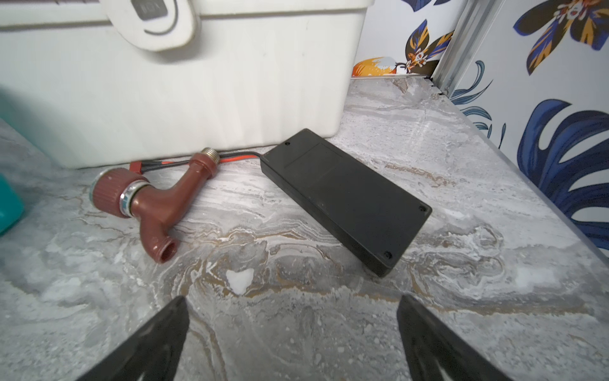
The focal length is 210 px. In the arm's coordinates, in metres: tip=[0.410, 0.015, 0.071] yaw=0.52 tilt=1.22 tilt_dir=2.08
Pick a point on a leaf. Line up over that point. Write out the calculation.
Leaf: at (474, 110)
Spot straight below the gripper: (294, 337)
Offset right in the image ≈ 0.301 m
Offset up in the image ≈ 0.307 m
Image right, in the arm's axes = (cos(yaw), sin(yaw)) = (cos(0.52), sin(0.52)) = (0.868, 0.497)
Image up, in the arm's axes = (-sin(yaw), cos(yaw)) = (-0.497, 0.868)
Move = offset right * image right + offset up * image up = 0.301 * (0.868, 0.497) + 0.307 * (-0.497, 0.868) = (0.109, 0.416) m
Goal = tip + move = (0.410, 0.015) + (0.109, 0.416) = (0.519, 0.431) m
Length of the move = sqrt(0.109^2 + 0.416^2) = 0.430 m
Lined up before the move (within 0.02 m)? 0.430 >= 0.02, so no
